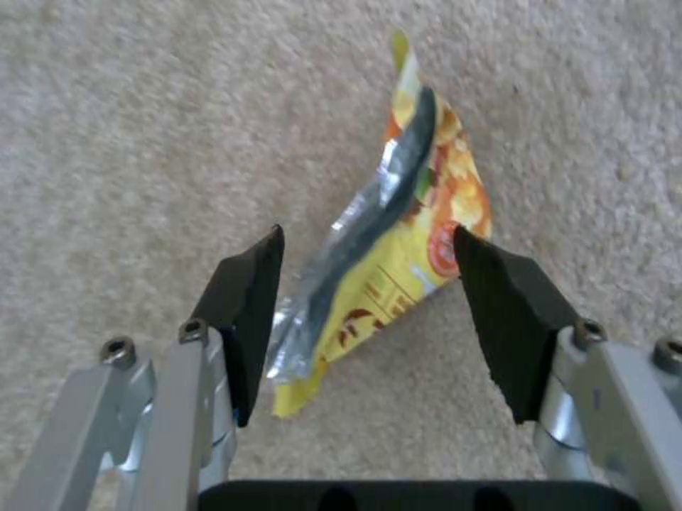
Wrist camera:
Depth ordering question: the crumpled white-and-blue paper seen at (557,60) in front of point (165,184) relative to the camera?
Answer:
No crumpled white-and-blue paper in this image
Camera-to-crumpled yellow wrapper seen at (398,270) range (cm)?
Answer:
14.0
